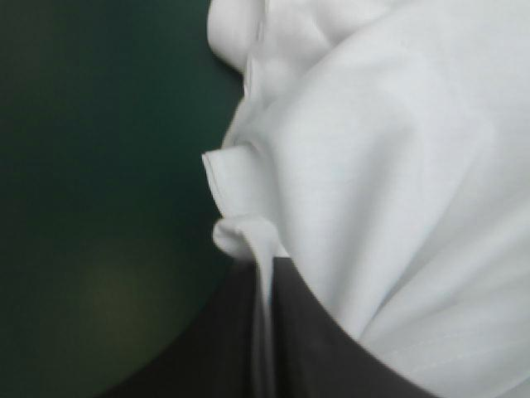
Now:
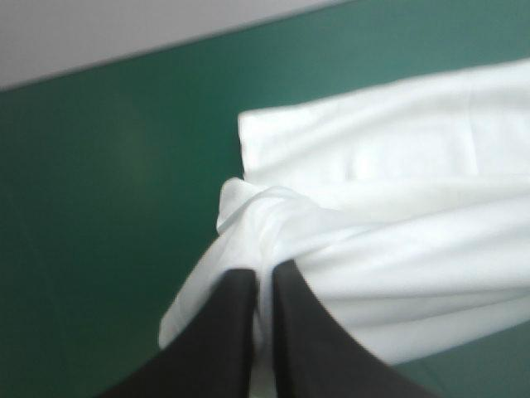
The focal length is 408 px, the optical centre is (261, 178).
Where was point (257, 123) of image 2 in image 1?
out of view
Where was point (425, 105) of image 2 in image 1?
out of view
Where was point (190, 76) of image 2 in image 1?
out of view
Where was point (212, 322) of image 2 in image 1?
on the gripper
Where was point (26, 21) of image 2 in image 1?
out of view
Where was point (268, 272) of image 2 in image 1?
moved
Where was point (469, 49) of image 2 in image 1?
out of view
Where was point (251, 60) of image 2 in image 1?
out of view
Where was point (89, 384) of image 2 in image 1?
out of view
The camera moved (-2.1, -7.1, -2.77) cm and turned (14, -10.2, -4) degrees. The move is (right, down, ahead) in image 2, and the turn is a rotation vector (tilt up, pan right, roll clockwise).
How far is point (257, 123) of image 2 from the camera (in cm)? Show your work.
Match in image 1: out of view, so can't triangulate
Depth ~ 31.6 cm
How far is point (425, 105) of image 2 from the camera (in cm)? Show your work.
Match in image 1: out of view, so can't triangulate
Depth ~ 29.9 cm
